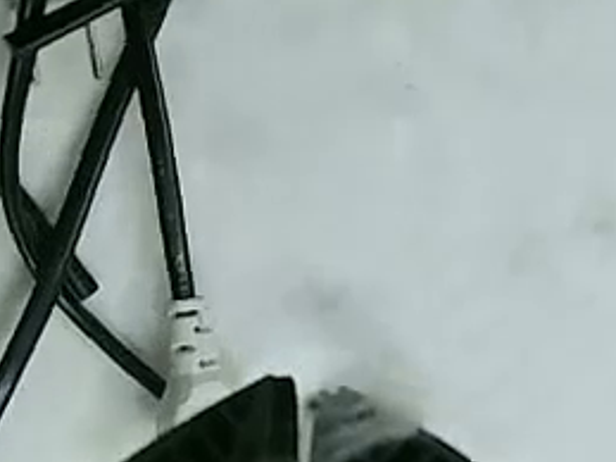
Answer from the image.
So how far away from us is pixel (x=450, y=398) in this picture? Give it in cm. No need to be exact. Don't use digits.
twenty-six centimetres

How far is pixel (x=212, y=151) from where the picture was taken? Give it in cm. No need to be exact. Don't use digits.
twenty-four centimetres

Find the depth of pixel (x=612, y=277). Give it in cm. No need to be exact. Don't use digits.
twenty-six centimetres

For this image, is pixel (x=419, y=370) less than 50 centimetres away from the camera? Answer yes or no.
yes

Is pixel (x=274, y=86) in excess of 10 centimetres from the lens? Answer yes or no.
yes

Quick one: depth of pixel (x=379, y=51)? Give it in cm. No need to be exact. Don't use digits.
twenty-four centimetres

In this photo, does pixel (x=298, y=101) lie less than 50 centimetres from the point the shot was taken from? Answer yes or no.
yes

